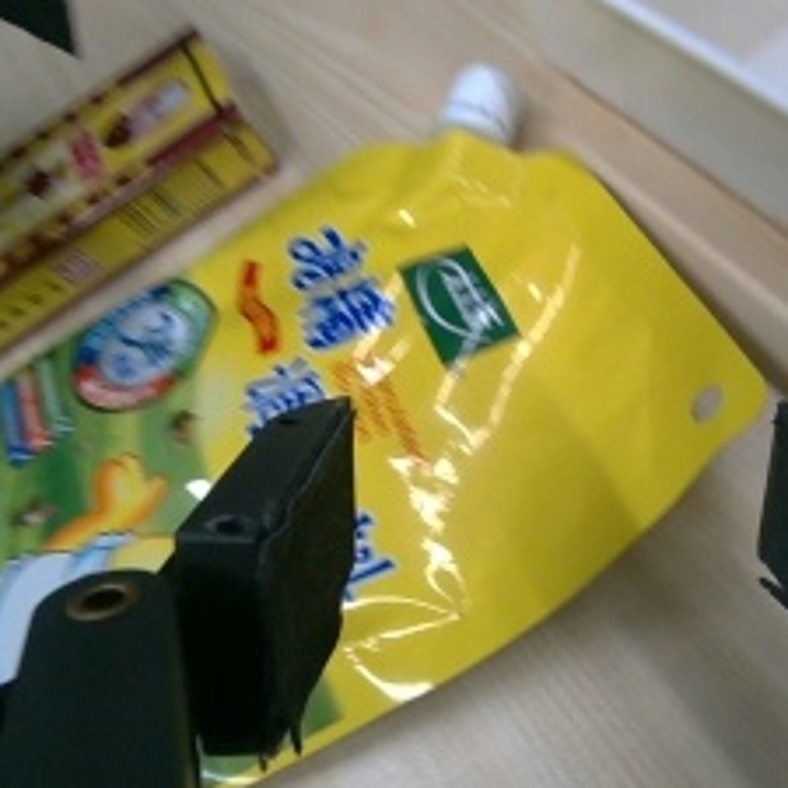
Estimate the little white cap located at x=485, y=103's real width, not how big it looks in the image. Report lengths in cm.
1.8 cm
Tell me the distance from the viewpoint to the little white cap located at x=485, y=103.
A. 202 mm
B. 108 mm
A
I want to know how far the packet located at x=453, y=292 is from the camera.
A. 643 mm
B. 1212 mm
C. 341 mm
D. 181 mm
D
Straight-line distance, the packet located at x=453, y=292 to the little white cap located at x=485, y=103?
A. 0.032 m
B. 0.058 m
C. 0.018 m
B
